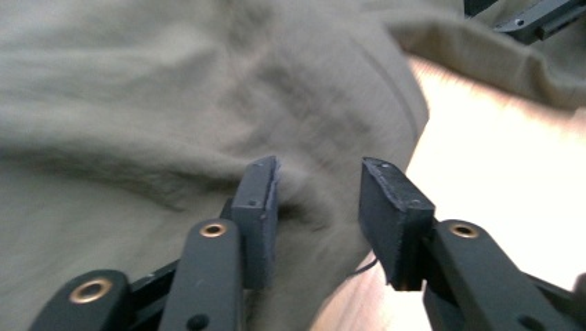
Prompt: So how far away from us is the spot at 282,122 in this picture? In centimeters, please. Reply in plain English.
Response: Looking through the camera, the spot at 282,122 is about 13.5 centimeters away.

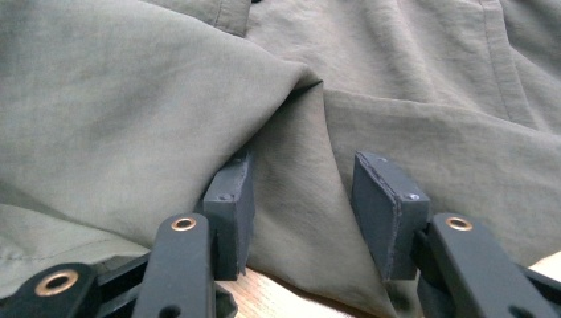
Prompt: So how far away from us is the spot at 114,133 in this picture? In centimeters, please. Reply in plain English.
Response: Looking through the camera, the spot at 114,133 is about 9.7 centimeters away.

